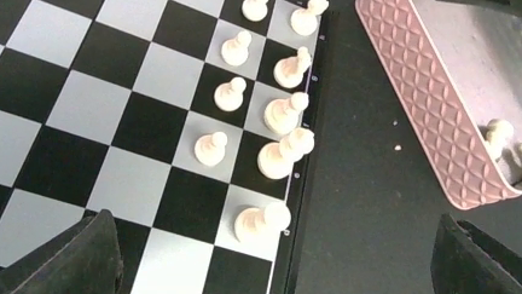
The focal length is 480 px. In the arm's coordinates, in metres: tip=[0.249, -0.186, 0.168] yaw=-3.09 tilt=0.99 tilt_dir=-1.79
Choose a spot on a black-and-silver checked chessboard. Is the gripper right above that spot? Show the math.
Black-and-silver checked chessboard: pixel (57, 68)
Where the gripper would land: (158, 291)
Gap right in the picture ≈ -0.064 m
Gap up in the picture ≈ 0.100 m
Picture right, in the arm's axes = (cos(yaw), sin(yaw)) = (cos(-3.09), sin(-3.09)) = (-0.999, -0.052)
Picture up, in the arm's axes = (-sin(yaw), cos(yaw)) = (0.052, -0.999)
Move = gap right · picture right + gap up · picture up = -0.064 · (-0.999, -0.052) + 0.100 · (0.052, -0.999) = (0.069, -0.097) m
Goal = tip + move = (0.249, -0.186) + (0.069, -0.097) = (0.318, -0.283) m
Distance to move = √(0.069² + (-0.097)²) = 0.119 m
Lined up (within 0.02 m)? 0.119 ≥ 0.02, so no
